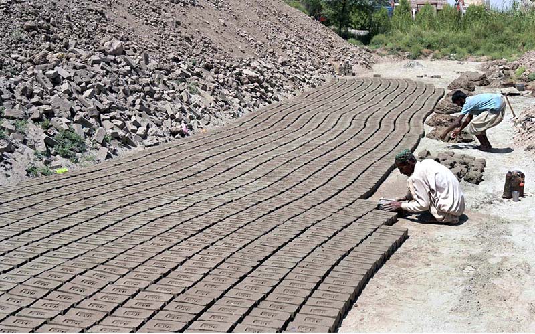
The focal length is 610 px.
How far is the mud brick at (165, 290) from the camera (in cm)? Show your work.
Edge pixels: (147, 287), (181, 291)
Actual span ≈ 23.7 cm
Span in the image = √((181 − 147)² + (291 − 287)²) = 34 px
Depth = focal length × actual span ÷ span in the image = 610 × 23.7 ÷ 34 = 425.2 cm
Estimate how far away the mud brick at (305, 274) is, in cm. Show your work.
Edge pixels: (285, 278), (325, 272)
Actual span ≈ 31.1 cm
Span in the image = √((325 − 285)² + (278 − 272)²) = 40 px
Depth = focal length × actual span ÷ span in the image = 610 × 31.1 ÷ 40 = 474.3 cm
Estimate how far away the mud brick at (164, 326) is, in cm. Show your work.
Edge pixels: (142, 326), (186, 325)
Actual span ≈ 26.9 cm
Span in the image = √((186 − 142)² + (326 − 325)²) = 44 px
Depth = focal length × actual span ÷ span in the image = 610 × 26.9 ÷ 44 = 372.9 cm
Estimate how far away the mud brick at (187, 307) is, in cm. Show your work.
Edge pixels: (166, 305), (203, 310)
Actual span ≈ 24.4 cm
Span in the image = √((203 − 166)² + (310 − 305)²) = 37 px
Depth = focal length × actual span ÷ span in the image = 610 × 24.4 ÷ 37 = 402.3 cm
